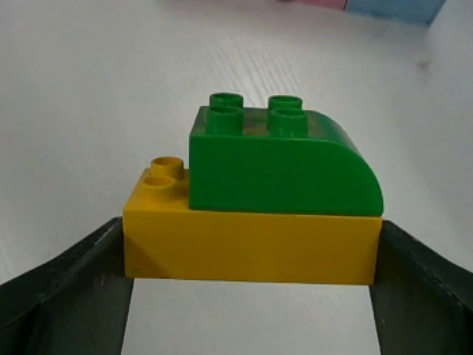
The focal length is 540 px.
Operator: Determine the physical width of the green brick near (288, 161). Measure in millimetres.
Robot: 41 millimetres
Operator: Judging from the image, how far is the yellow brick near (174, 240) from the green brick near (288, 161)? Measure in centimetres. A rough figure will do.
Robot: 3 centimetres
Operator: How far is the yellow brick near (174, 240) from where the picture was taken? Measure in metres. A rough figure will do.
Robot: 0.13 metres
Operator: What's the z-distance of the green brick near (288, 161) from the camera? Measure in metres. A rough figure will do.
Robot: 0.13 metres
